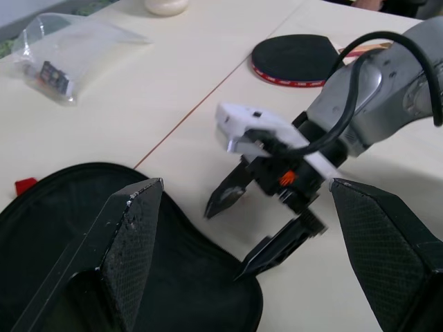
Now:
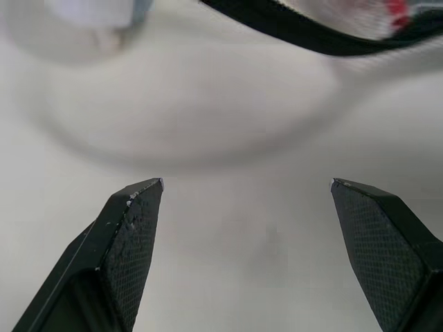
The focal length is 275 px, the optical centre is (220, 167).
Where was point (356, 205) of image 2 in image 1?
on the gripper
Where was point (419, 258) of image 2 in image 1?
on the gripper
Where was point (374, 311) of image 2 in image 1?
on the gripper
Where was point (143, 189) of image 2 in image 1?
on the gripper
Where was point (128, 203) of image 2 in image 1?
on the gripper
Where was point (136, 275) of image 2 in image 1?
on the gripper
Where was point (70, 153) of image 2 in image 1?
out of view
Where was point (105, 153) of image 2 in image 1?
out of view
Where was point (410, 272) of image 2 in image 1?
on the gripper
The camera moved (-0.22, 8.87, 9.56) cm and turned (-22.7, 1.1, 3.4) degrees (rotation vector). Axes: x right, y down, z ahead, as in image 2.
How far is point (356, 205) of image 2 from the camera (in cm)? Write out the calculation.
Match in image 1: it moves with the camera, so can't triangulate
Depth ≈ 8.4 cm
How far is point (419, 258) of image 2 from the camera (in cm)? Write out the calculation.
Match in image 1: it moves with the camera, so can't triangulate
Depth ≈ 5.8 cm
